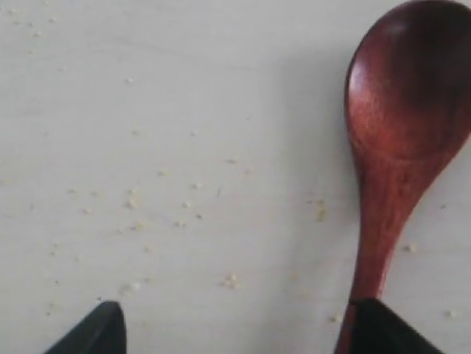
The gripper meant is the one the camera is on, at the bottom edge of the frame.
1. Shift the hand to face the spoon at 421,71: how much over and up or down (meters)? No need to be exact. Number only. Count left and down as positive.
-0.06, -0.05
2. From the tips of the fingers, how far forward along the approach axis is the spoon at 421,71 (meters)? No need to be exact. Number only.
0.06
